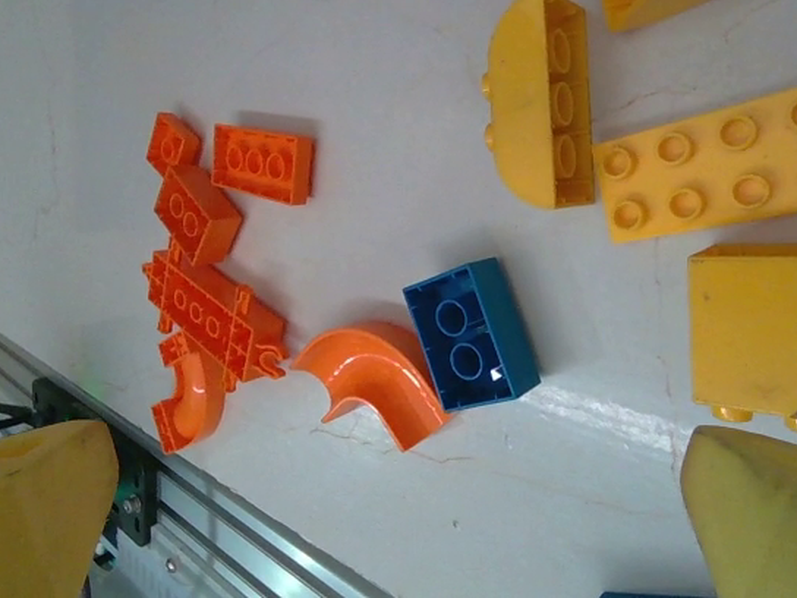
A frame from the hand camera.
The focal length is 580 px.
Determine if the curved orange lego @ (369, 362) is positioned left of the end effector. (Y/N) Answer: Y
How far is the stray blue brick @ (463, 311) beyond where the jaws currently end, along the gripper axis? Answer: about 0.100 metres
In the picture from the camera on the wrist, what's the up/down difference between the yellow block @ (535, 84) and the gripper's direction line? Answer: 0.040 metres up
How far to the side of the end effector does the stray blue brick @ (463, 311) lie? Answer: 0.023 metres to the right
how far left or right do the fingers have to go to be in line with the yellow block @ (535, 84) Answer: 0.039 metres to the right
